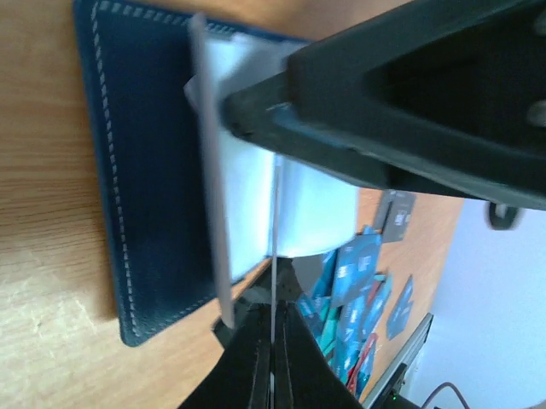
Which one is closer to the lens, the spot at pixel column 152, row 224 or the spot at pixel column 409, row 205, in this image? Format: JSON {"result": "spot at pixel column 152, row 224"}
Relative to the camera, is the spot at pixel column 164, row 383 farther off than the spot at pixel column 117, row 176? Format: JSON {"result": true}
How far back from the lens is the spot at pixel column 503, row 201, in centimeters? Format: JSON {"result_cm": 9.1}
